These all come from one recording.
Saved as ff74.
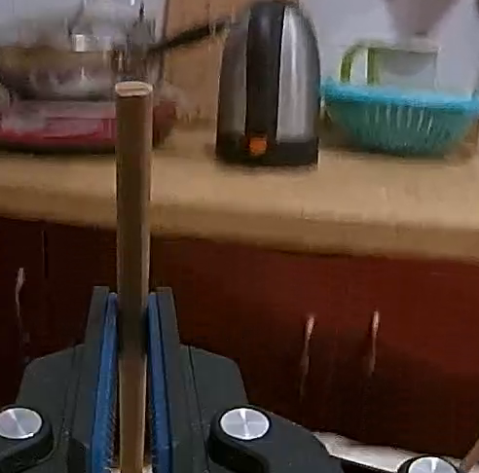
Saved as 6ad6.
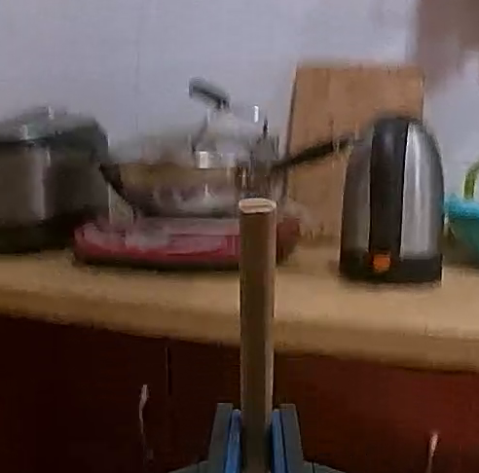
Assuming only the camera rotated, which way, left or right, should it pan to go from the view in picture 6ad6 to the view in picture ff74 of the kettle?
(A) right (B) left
A
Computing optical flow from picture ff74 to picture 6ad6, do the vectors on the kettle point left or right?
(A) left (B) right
B
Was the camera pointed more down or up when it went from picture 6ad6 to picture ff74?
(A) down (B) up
A
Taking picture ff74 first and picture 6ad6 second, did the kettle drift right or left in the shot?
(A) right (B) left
A
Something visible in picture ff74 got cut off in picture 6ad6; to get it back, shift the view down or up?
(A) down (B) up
A
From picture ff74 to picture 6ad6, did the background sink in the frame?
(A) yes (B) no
A
